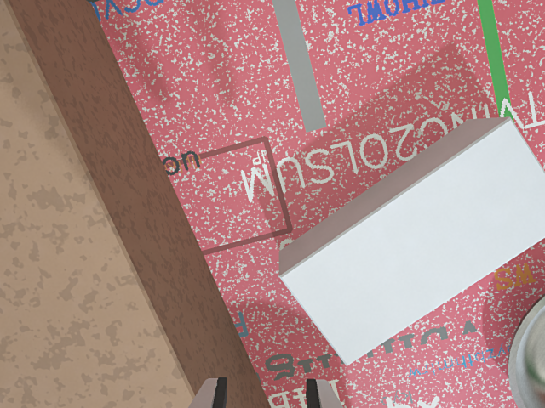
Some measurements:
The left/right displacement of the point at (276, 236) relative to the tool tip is 0.3 centimeters to the right.
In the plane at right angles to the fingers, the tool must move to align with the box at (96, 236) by 4.7 centimeters to the left and 3.5 centimeters up.
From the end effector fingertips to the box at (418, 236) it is 7.9 centimeters.
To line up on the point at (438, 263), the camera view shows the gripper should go up.
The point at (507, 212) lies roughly 10.5 centimeters from the fingertips.
